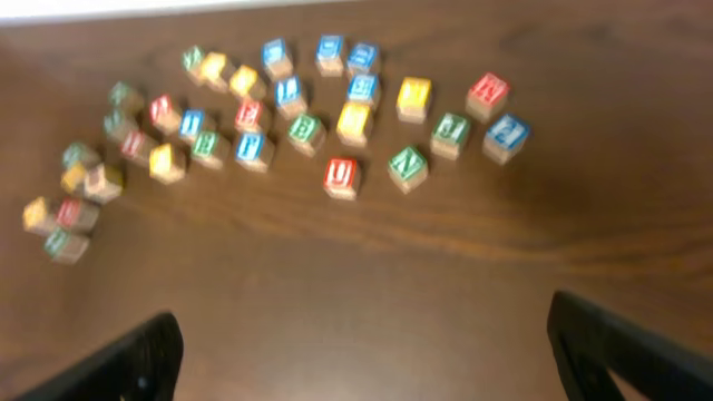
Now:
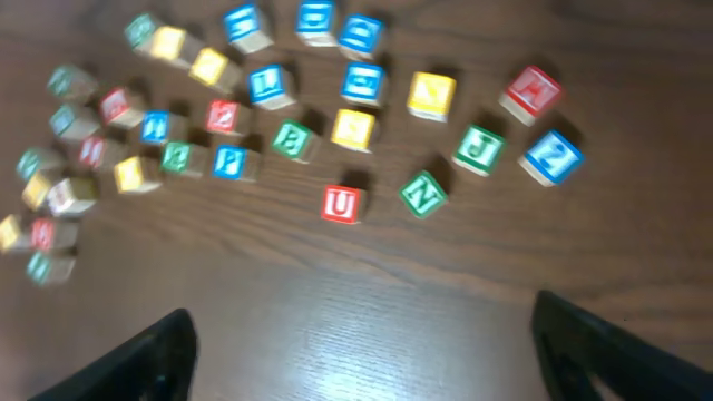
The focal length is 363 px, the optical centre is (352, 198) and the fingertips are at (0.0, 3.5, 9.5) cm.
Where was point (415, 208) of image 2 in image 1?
[401, 173]
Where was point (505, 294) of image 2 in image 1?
[478, 253]
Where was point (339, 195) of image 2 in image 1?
[339, 165]
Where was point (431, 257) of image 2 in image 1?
[414, 224]
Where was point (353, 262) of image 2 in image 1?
[347, 232]
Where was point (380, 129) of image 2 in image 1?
[374, 127]
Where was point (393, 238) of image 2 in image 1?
[383, 209]
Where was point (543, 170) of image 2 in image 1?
[499, 139]
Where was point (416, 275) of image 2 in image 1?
[401, 241]
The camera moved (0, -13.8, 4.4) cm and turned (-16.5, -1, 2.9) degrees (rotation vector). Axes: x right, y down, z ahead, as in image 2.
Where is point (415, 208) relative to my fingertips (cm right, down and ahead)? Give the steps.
Same point in image 1: (401, 173)
Lens distortion: small
Corrected for the turn = (401, 173) rotated by (16.5, 1, -2.9) degrees = (407, 60)
Shift in y = 60 - 208 = -148 px
Pixels from centre = 60 - 198 = -138 px
Depth = (focal length × move down - pixels from centre × move ahead) / shift = (363 × (-13.8) - (-138) × 4.4) / (-148) = (-5009.4 - (-607.2)) / (-148) = -4402.2 / (-148) = 29.7 cm
Right of the camera = (x - centre x) × depth / focal length = (415 - 352) × 29.7 / 363 = 5.2 cm
Down from the camera = (y - centre y) × depth / focal length = (208 - 198) × 29.7 / 363 = 0.8 cm
From the fingertips = (right, down, depth) - fingertips = (5.2, 0.8, 29.7) - (0.0, 3.5, 9.5) = (5.2, -2.7, 20.2) cm
Would closing now pinch that exact spot? no
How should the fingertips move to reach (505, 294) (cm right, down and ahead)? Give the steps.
Same point in image 1: (478, 253)
Lens distortion: small
Corrected for the turn = (478, 253) rotated by (16.5, 1, -2.9) degrees = (485, 141)
Shift in y = 141 - 294 = -153 px
Pixels from centre = 141 - 198 = -57 px
Depth = (focal length × move down - pixels from centre × move ahead) / shift = (363 × (-13.8) - (-57) × 4.4) / (-153) = (-5009.4 - (-250.8)) / (-153) = -4758.6 / (-153) = 31.1 cm
Right of the camera = (x - centre x) × depth / focal length = (505 - 352) × 31.1 / 363 = 13.1 cm
Down from the camera = (y - centre y) × depth / focal length = (294 - 198) × 31.1 / 363 = 8.2 cm
From the fingertips = (right, down, depth) - fingertips = (13.1, 8.2, 31.1) - (0.0, 3.5, 9.5) = (13.1, 4.7, 21.6) cm
Would closing now pinch that exact spot? no
